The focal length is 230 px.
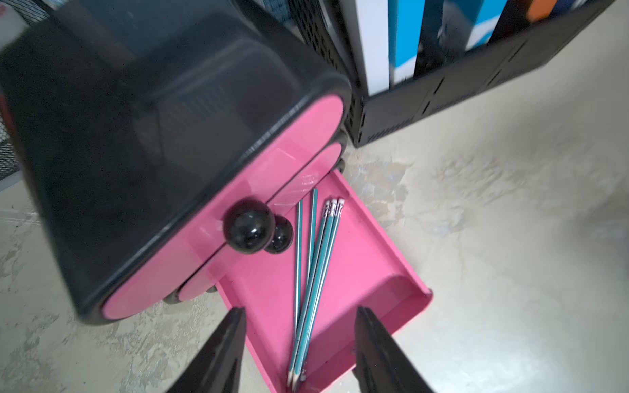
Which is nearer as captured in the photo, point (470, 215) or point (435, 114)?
point (470, 215)

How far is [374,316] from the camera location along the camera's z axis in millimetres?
88

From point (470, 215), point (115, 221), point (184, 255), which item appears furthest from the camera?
point (470, 215)

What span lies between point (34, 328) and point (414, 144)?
21.66 inches

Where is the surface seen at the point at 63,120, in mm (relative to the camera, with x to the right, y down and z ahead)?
(-148, -42, 126)

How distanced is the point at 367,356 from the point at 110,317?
13.5cm

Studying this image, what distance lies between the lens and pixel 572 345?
8.97 inches

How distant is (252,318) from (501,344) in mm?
249

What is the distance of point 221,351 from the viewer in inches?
2.73

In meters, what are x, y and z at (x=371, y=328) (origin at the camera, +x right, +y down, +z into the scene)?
(0.019, 0.043, 0.081)

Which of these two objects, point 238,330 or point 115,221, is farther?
point 115,221

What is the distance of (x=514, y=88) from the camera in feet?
0.941

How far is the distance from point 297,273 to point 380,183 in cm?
14.0

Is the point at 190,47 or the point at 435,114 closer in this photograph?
the point at 190,47

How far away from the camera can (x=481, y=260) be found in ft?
0.822

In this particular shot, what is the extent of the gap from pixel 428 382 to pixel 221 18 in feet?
1.093

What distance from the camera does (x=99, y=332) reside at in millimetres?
282

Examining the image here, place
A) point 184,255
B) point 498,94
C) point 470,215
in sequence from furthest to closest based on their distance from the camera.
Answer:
point 498,94
point 470,215
point 184,255

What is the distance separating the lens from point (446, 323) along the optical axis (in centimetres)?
24.2

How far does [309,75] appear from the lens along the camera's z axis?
0.386 ft

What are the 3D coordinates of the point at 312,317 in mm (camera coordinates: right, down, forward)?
(-3, 119, 242)

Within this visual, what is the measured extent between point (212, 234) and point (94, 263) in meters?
0.054

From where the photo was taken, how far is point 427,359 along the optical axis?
23.7 centimetres
